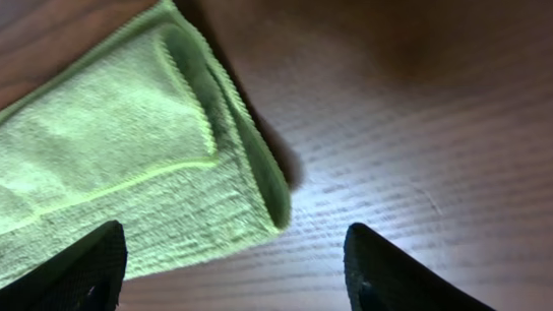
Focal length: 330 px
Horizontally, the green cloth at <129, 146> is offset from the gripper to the left.
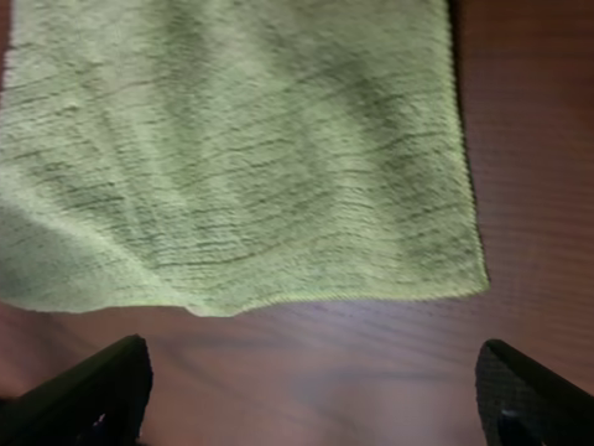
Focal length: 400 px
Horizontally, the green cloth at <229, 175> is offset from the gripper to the left.
